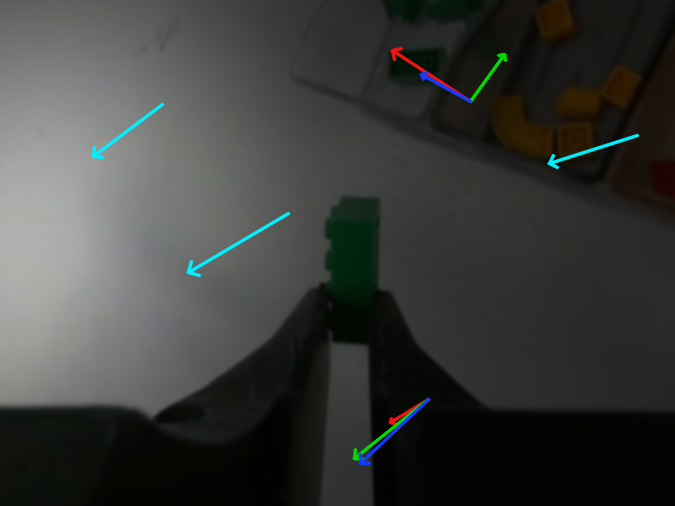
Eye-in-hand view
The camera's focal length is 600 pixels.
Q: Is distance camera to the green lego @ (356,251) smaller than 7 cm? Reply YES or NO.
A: NO
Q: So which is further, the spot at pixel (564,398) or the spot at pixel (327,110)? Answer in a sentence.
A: Of the two, the spot at pixel (564,398) and the spot at pixel (327,110), the farther is the spot at pixel (327,110).
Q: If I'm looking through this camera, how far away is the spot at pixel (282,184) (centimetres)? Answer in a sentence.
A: The camera sees the spot at pixel (282,184) at a depth of 38.0 cm.
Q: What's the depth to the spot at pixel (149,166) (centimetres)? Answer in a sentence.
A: The spot at pixel (149,166) lies at roughly 43.3 cm from the camera.
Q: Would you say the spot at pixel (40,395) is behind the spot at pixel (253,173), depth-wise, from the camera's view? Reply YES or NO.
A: YES
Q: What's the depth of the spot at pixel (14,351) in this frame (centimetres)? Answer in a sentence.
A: Seen from the camera, the spot at pixel (14,351) lies at a depth of 49.4 cm.
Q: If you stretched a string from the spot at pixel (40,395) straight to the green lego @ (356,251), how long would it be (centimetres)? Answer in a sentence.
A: Going straight from the spot at pixel (40,395) to the green lego @ (356,251) covers 43.2 cm.
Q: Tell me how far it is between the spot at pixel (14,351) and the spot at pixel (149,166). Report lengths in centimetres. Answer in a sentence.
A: The direct distance between the spot at pixel (14,351) and the spot at pixel (149,166) works out to 19.7 cm.
